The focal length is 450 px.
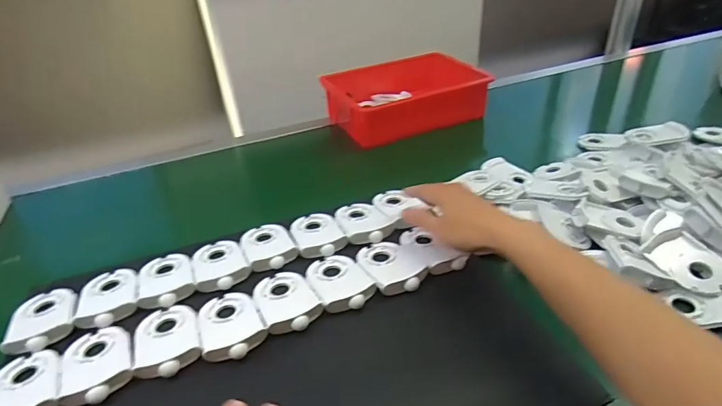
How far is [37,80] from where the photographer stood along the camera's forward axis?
133.8 centimetres

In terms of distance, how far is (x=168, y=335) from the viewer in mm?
434

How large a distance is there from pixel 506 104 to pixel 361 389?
1505 millimetres

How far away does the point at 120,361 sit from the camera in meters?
0.407

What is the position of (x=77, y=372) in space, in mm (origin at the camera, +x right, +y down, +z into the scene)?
(-250, 149, 397)

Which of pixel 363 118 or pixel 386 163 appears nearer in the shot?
pixel 363 118

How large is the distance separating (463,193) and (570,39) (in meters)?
1.217

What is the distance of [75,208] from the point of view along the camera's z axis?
2.600 ft

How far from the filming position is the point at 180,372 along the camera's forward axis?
0.404 m

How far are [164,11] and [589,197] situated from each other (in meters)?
1.564

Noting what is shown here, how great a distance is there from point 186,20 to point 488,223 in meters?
1.612

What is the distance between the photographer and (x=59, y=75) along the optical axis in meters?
1.372

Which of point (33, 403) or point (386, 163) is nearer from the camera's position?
point (33, 403)

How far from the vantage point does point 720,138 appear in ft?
2.672

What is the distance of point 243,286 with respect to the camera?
49.0cm

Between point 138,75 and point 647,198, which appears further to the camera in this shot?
point 138,75

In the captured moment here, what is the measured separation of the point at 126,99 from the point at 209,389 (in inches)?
54.88

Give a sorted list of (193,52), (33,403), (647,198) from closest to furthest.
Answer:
(33,403) < (647,198) < (193,52)

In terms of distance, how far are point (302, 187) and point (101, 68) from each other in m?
0.941

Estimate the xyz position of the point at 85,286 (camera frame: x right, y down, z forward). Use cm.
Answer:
(-30.8, 9.4, 50.3)

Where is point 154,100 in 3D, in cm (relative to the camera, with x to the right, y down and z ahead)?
(-72.2, -36.0, 157.5)

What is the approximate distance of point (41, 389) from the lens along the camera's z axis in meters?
0.386

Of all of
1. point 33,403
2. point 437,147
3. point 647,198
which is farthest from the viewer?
point 437,147
